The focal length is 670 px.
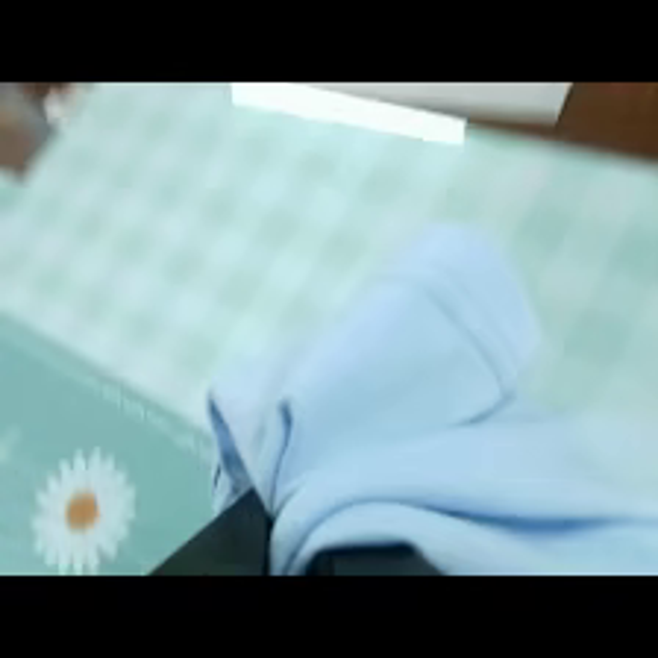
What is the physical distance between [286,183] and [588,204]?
0.928 feet

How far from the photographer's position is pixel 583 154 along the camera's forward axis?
1.851ft

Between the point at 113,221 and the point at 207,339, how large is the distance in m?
0.213

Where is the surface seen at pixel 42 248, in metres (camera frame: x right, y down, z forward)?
(-0.287, -0.139, 0.795)

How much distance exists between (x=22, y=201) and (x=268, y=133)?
33.9 cm

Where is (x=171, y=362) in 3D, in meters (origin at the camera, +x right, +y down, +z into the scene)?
(-0.111, -0.003, 0.658)

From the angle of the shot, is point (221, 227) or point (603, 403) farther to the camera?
point (221, 227)

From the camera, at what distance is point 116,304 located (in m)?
0.715

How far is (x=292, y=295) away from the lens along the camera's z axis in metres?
0.632

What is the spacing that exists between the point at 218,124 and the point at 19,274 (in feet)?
0.957

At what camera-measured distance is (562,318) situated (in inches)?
20.52

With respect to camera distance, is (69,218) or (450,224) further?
(69,218)

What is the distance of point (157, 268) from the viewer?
0.711m

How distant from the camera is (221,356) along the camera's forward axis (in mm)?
639

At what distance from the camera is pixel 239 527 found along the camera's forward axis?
0.154 meters

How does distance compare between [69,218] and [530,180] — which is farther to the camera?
[69,218]

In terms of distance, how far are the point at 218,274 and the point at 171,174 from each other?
5.99 inches

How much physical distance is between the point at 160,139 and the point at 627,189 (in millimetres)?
491

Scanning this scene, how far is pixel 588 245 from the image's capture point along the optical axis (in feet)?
1.757

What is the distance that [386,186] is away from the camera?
638mm

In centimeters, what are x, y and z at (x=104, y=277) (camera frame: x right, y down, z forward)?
(-19.8, -9.6, 73.6)
